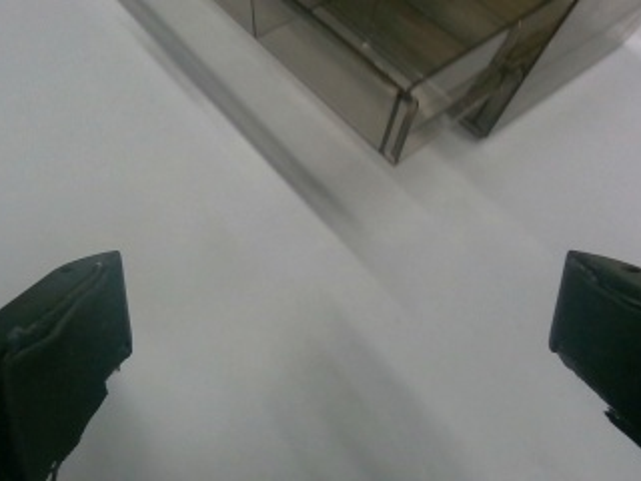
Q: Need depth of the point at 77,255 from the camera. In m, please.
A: 0.16 meters
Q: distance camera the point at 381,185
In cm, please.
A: 19 centimeters
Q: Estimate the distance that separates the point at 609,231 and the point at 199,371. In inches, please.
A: 7 inches
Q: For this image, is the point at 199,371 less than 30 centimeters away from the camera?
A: yes
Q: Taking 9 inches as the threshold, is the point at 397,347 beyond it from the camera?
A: no
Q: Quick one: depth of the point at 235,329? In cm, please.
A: 15 centimeters
